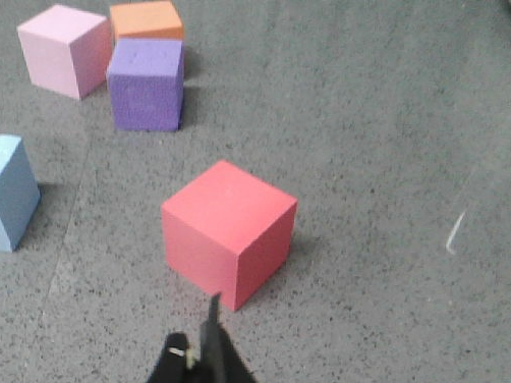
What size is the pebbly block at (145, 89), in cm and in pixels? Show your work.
True size ≈ 8.0 cm
Edges: (145, 39), (145, 129)
Size in the image = 129 - 39 = 90 px
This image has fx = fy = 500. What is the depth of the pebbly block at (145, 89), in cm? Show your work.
Depth = focal length * true size / size in the image = 500 * 8.0 / 90 = 44.4 cm
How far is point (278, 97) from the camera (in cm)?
49.4
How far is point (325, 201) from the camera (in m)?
0.394
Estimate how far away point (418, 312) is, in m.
0.324
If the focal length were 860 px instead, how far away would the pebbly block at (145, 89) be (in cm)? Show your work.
Depth = focal length * true size / size in the image = 860 * 8.0 / 90 = 76.4 cm
